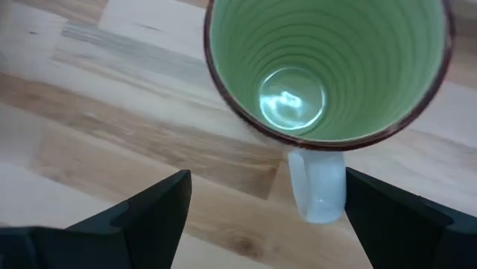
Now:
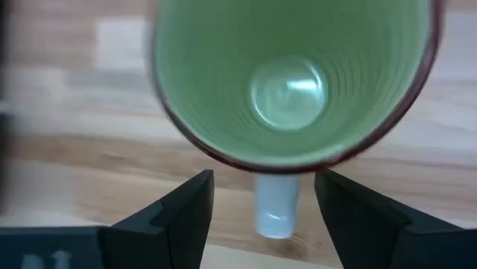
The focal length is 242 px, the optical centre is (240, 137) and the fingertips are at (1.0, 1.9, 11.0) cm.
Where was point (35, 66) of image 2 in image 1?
[34, 6]
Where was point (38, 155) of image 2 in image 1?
[8, 97]
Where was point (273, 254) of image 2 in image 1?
[230, 249]
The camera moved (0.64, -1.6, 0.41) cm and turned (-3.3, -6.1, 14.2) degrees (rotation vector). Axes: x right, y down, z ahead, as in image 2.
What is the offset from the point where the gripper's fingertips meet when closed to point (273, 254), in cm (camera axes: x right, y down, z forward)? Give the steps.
Same point in image 1: (230, 249)
Lens distortion: small
With the camera's turn undone = (230, 249) rotated by (3.3, 6.1, -14.2) degrees = (281, 229)
Disparity in y = 229 - 254 = -25 px
Pixels from centre = 229 - 137 = 92 px
Depth = (focal length · move down - pixels from centre · move ahead) / disparity = (242 · (-1.6) - 92 · 0.41) / (-25) = (-387.2 - 37.72) / (-25) = -424.92 / (-25) = 17.0 cm
Right of the camera = (x - centre x) · depth / focal length = (273 - 240) · 17.0 / 242 = 2.3 cm
Down from the camera = (y - centre y) · depth / focal length = (254 - 137) · 17.0 / 242 = 8.2 cm
Offset = (right, down, depth) - fingertips = (2.3, 8.2, 17.0) - (1.0, 1.9, 11.0) = (1.3, 6.3, 6.0) cm
Is that point where the fingertips would close? no
